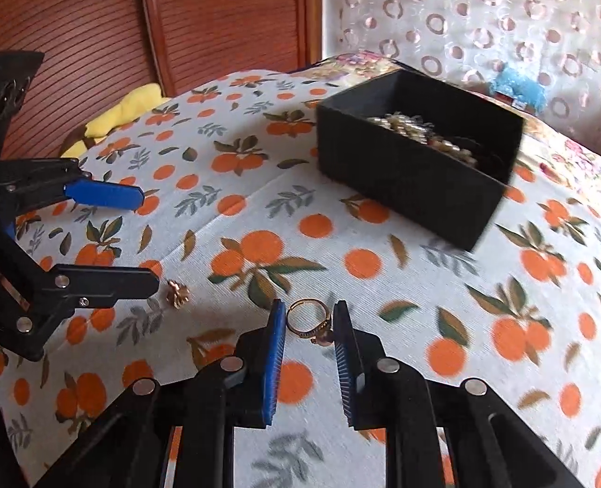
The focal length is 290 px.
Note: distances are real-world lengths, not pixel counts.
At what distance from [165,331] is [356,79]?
1190 mm

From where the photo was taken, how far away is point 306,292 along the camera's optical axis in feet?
0.499

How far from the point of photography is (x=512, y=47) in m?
1.107

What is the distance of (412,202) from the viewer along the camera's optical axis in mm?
167

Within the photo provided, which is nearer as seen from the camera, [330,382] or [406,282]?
[330,382]

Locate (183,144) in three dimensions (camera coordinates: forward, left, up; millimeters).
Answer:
(257, 116, 97)

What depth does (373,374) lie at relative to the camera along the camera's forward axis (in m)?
0.076

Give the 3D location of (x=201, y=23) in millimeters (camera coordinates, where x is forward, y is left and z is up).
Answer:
(696, 331, 715)

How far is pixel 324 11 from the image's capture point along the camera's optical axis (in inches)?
66.76

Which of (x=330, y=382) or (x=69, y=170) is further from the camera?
(x=69, y=170)

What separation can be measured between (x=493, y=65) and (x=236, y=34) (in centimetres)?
159.7

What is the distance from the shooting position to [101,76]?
569 mm

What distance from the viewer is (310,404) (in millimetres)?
115

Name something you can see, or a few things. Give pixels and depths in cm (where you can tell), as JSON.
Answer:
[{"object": "gold ring", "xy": [309, 321]}, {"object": "box", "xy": [409, 185], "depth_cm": 16.1}, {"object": "wooden panel", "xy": [124, 8]}]

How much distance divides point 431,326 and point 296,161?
0.519ft

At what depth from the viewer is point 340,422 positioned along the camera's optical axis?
0.109 metres

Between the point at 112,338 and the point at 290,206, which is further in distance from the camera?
the point at 290,206

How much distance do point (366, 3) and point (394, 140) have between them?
2.164 metres
